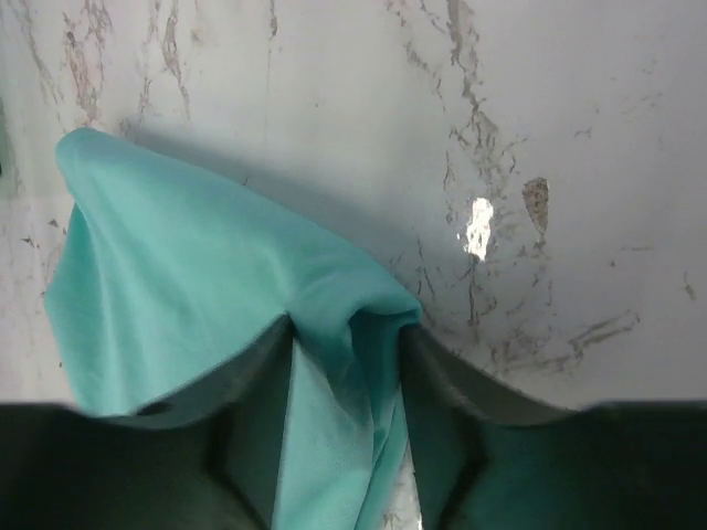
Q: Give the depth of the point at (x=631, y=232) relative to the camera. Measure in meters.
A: ~0.107 m
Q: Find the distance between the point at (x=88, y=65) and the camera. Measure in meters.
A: ~0.262 m
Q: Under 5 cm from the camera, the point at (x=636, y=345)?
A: no
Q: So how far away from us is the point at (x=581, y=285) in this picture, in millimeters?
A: ~116 mm
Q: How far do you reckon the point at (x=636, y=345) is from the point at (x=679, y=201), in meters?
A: ~0.037 m
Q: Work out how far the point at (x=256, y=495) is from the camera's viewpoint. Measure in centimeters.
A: ~8.3 cm
